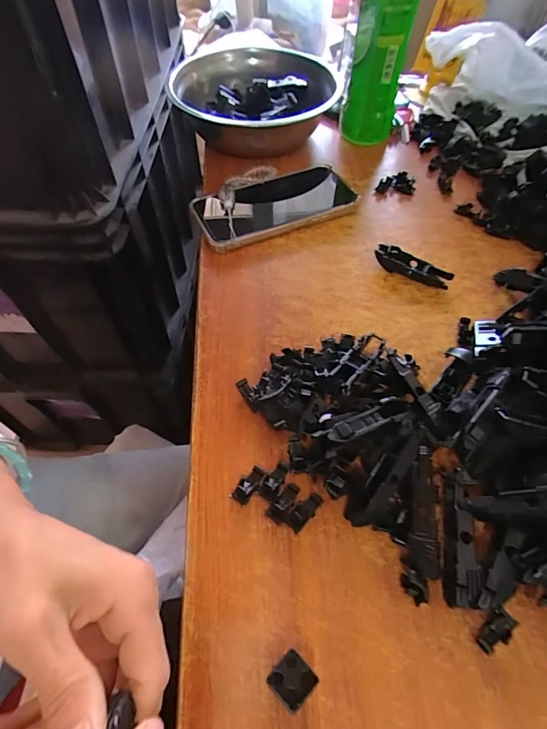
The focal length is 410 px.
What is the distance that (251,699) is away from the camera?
20.9 centimetres

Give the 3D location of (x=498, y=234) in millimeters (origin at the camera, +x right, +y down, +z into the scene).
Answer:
(228, -132, 410)

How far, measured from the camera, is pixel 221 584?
238 mm

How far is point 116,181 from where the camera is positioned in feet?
1.451

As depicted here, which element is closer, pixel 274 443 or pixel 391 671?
pixel 391 671

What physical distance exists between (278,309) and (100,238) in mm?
220

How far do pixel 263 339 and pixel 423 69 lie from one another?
48.1cm

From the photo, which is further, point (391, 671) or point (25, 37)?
point (25, 37)

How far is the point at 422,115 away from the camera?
530mm

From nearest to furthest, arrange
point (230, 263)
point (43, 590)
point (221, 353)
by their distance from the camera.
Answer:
point (43, 590) < point (221, 353) < point (230, 263)

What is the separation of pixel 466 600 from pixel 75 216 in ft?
1.498

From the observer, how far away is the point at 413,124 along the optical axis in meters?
0.518

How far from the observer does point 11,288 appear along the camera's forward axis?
0.488m

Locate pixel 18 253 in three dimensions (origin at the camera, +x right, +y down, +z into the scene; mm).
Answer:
(-282, -123, 449)

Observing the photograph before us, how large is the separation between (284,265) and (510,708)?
1.138ft

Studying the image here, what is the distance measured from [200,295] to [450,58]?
43.0 centimetres

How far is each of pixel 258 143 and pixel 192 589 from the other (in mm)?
440

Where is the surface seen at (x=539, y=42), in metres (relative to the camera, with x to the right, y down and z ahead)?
(0.378, -0.458, 0.578)

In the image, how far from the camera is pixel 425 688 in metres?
0.211

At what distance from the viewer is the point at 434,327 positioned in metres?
0.347

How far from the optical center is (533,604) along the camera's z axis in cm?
23.1

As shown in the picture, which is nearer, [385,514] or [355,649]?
[355,649]

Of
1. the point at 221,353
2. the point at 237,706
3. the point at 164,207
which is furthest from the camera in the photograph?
the point at 164,207
